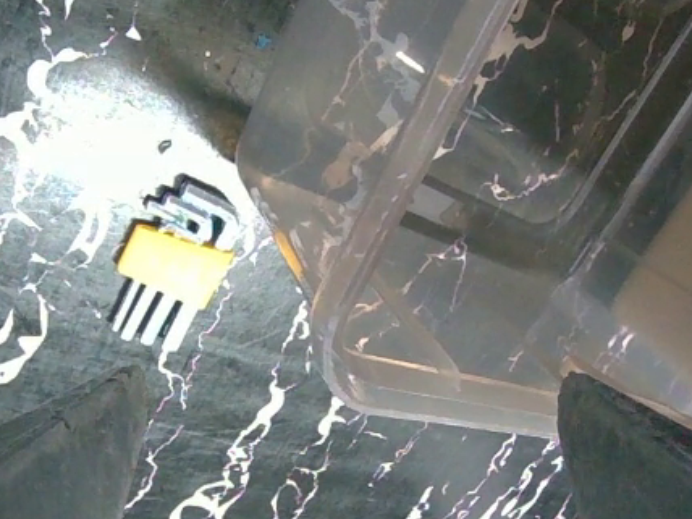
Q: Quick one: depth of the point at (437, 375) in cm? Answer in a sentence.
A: Seen from the camera, the point at (437, 375) lies at a depth of 17.2 cm.
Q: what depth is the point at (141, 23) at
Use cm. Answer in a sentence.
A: The camera is separated from the point at (141, 23) by 20.0 cm.
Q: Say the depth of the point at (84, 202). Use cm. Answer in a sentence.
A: The picture puts the point at (84, 202) at a depth of 21.6 cm.
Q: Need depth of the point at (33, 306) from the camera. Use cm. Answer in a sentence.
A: The point at (33, 306) has a depth from the camera of 22.4 cm.
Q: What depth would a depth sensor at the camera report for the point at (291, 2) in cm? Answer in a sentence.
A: Relative to the camera, the point at (291, 2) sits at a depth of 21.8 cm.
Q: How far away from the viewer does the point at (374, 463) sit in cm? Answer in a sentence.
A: The point at (374, 463) has a depth from the camera of 34.4 cm.
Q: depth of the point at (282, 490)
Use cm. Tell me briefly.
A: The camera depth at the point at (282, 490) is 32.3 cm.
